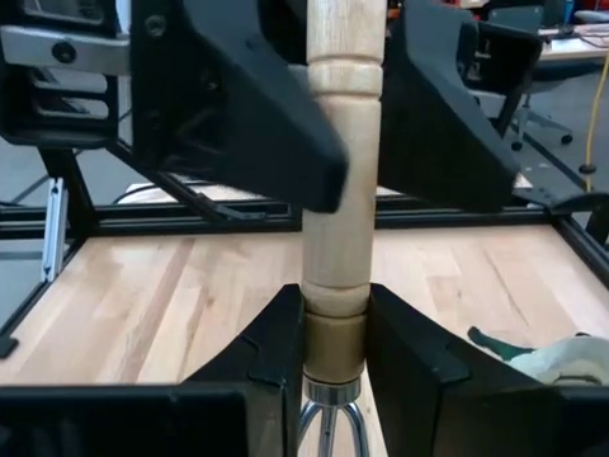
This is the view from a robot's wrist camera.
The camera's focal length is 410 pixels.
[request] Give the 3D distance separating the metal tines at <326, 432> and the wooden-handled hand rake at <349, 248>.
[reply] 0.051 meters
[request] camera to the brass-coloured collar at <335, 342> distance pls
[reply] 0.096 meters
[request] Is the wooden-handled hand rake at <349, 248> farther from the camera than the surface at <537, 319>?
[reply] No
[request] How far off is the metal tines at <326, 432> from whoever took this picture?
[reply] 0.107 meters
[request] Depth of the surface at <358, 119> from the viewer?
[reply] 0.084 meters
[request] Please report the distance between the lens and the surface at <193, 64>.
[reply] 0.106 meters
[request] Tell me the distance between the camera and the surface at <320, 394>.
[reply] 0.099 meters
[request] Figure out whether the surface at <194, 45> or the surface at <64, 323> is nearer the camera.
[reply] The surface at <194, 45>
